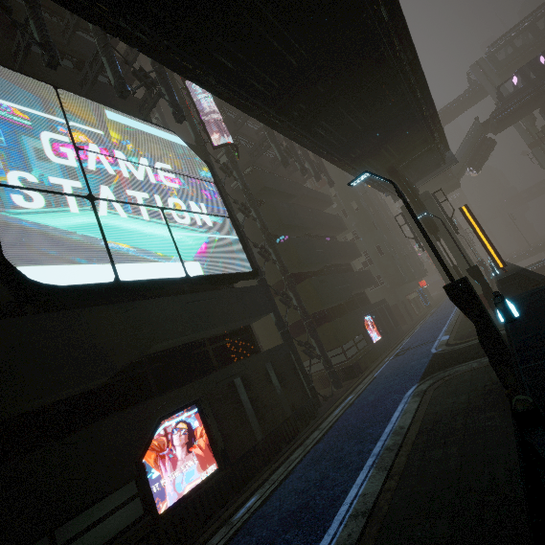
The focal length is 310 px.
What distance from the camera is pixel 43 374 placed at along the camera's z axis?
23.8ft

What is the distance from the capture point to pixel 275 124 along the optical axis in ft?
42.7

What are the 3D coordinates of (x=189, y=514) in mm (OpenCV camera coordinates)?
(-2139, 6237, 7969)

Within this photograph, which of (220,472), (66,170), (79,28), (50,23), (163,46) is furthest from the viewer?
(79,28)

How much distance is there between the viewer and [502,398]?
292 inches

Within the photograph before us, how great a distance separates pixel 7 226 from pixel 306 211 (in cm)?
1901

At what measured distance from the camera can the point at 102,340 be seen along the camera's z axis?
8540 mm

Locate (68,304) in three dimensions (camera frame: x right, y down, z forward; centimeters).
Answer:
(-630, 97, 965)

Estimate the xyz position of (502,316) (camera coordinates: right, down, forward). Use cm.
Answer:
(425, 81, 555)

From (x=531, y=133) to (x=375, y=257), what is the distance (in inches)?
1492

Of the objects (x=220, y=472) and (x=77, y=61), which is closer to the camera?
(x=220, y=472)

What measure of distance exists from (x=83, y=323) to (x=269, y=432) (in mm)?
7173

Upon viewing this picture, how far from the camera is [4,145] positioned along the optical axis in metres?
8.87

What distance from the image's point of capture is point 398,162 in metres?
20.1

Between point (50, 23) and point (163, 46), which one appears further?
point (50, 23)

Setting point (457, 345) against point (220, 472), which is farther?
point (457, 345)

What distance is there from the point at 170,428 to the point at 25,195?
7.58 m

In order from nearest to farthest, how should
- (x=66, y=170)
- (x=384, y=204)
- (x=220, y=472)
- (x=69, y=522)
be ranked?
1. (x=69, y=522)
2. (x=220, y=472)
3. (x=66, y=170)
4. (x=384, y=204)

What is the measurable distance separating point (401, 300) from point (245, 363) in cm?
2729

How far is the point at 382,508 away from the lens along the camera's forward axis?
18.1 ft

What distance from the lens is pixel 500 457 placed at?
539cm

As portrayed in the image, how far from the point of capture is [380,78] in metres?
11.8

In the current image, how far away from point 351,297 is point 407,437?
61.7 ft
